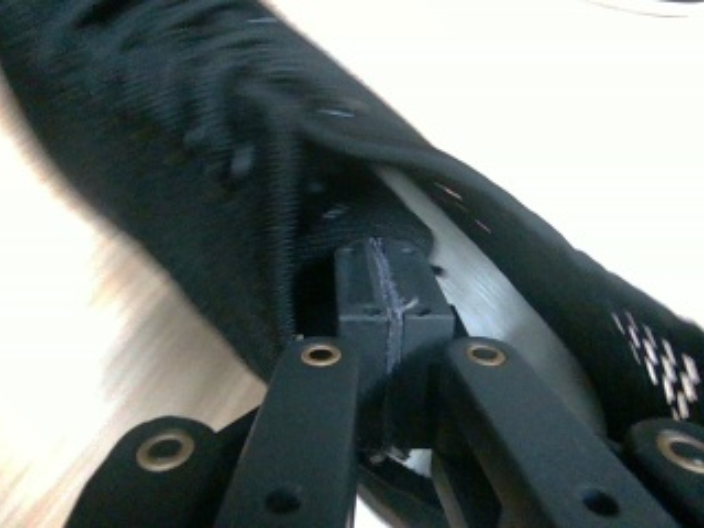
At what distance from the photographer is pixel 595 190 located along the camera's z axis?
0.680ft

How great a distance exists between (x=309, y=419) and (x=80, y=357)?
14.0 centimetres

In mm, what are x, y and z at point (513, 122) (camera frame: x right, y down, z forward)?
(70, -62, 211)

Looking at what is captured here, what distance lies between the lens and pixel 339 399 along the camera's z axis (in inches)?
2.54

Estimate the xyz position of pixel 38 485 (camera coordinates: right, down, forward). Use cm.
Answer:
(-10.5, 7.4, 15.4)

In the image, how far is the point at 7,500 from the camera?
152mm

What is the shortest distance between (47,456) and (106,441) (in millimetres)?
20

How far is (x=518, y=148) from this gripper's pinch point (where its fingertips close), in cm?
12.9

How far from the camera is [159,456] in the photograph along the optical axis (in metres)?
0.058

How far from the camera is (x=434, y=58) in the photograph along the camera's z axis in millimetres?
215

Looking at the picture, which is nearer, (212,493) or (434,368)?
(212,493)

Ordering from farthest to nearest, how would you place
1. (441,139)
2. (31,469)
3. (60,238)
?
(441,139)
(60,238)
(31,469)

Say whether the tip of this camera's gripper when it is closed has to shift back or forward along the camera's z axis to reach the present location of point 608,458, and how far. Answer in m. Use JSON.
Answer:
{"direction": "back", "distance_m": 0.059}

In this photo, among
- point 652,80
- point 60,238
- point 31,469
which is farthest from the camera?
point 652,80

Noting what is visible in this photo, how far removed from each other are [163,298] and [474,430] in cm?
14.0

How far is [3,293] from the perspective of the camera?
168mm

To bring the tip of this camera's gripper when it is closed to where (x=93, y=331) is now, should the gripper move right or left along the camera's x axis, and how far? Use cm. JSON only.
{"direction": "left", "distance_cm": 9.8}

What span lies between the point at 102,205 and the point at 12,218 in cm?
3.7

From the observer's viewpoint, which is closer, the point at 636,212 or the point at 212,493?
the point at 212,493

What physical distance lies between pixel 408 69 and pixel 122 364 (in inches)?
6.62

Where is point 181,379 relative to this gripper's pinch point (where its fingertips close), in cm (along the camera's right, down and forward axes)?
(-6.5, 3.4, 5.4)

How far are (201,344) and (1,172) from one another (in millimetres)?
104

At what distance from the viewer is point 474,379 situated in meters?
0.070

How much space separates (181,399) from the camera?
16.6 centimetres

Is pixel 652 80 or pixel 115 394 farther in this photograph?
pixel 652 80

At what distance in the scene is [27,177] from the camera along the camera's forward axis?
179 mm

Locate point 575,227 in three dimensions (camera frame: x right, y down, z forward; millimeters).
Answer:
(92, -15, 202)
